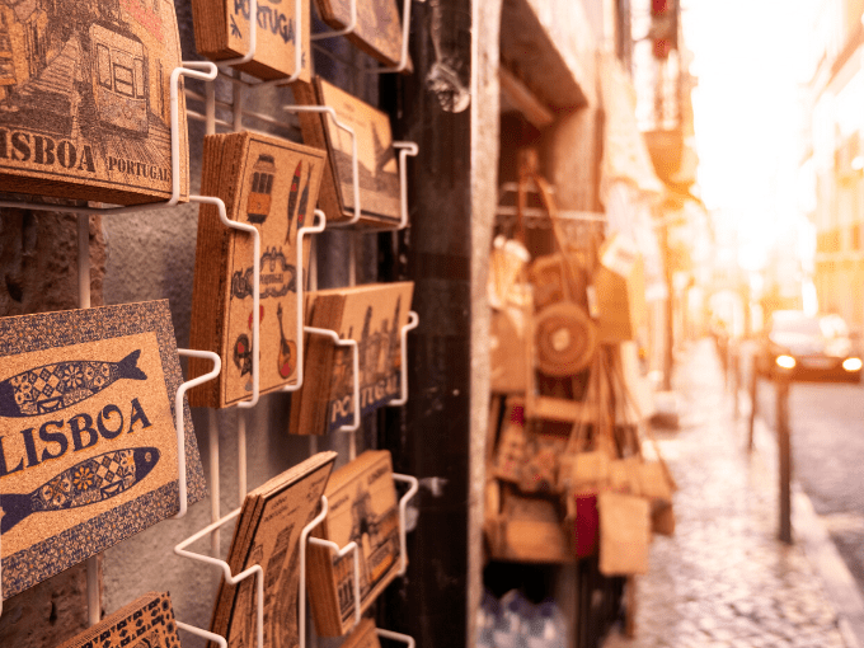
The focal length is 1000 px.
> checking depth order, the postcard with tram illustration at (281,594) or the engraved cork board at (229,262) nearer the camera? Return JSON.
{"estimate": "engraved cork board"}
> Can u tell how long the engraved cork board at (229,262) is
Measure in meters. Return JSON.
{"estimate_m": 0.139}
